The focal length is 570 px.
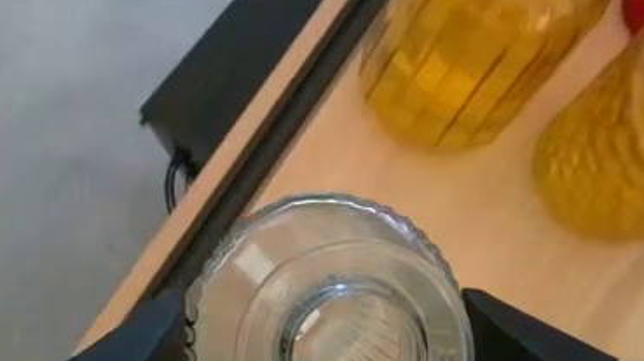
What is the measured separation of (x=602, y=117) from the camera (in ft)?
0.61

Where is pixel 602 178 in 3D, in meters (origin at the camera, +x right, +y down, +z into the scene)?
(0.090, 0.000, 0.191)

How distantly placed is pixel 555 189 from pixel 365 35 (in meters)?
0.21

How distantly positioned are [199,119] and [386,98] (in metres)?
0.56

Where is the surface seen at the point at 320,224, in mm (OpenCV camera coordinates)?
(-1, 7, 94)

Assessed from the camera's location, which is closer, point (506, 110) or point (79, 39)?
point (506, 110)

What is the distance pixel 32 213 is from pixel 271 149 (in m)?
0.97

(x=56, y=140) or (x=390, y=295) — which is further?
(x=56, y=140)

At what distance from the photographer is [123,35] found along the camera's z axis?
125.9 centimetres

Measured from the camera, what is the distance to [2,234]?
112.5cm

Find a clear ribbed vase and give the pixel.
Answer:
(328, 337)

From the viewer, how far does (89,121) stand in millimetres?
1201

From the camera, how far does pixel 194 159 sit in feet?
2.42

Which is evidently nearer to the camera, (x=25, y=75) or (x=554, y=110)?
(x=554, y=110)

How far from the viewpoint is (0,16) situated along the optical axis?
4.109ft

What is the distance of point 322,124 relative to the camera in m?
0.23

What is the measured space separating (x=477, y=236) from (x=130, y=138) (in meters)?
1.08

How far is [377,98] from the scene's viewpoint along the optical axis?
0.23 metres
